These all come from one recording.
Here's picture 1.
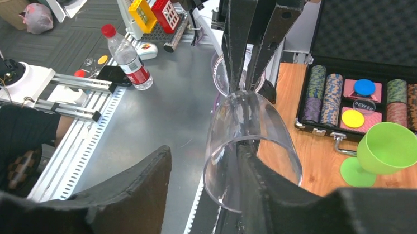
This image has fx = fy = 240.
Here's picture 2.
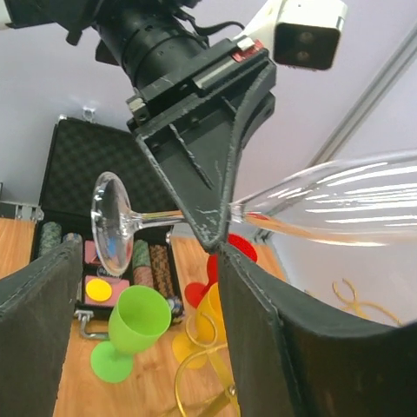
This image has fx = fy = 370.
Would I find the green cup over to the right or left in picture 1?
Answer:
right
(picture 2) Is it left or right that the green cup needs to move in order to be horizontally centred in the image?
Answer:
right
